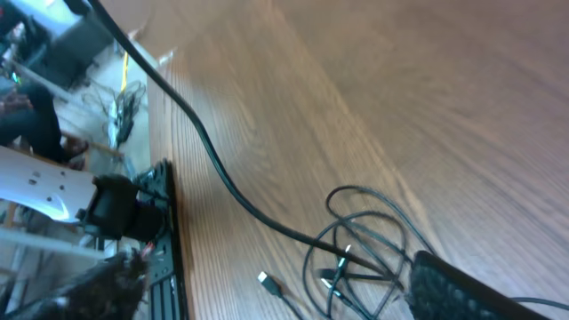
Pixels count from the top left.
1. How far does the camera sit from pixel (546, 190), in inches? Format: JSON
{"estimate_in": 12.1}
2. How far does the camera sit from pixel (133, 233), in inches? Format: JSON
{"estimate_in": 18.3}
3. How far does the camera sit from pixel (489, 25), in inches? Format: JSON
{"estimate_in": 17.0}
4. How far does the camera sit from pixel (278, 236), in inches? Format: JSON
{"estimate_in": 16.9}
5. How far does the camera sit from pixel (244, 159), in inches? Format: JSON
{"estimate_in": 20.9}
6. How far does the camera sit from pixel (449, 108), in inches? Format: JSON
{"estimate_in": 15.7}
